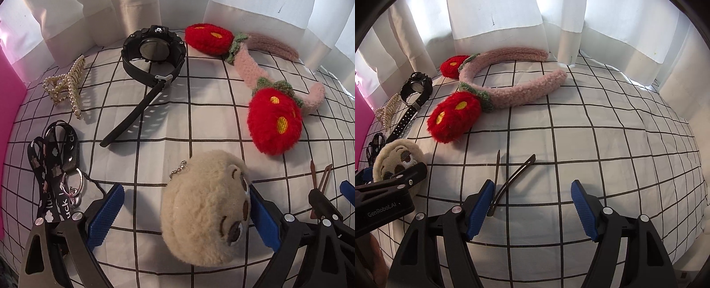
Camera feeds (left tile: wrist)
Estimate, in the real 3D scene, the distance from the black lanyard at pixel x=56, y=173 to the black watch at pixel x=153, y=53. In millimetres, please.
165

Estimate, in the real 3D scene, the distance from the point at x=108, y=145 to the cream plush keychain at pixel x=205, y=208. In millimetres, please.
104

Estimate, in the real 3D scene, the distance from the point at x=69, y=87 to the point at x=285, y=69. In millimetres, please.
293

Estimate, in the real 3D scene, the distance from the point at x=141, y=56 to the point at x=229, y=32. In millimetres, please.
119

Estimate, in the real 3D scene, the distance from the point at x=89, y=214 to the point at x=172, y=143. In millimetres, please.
86

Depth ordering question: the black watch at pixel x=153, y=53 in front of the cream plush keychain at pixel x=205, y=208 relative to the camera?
no

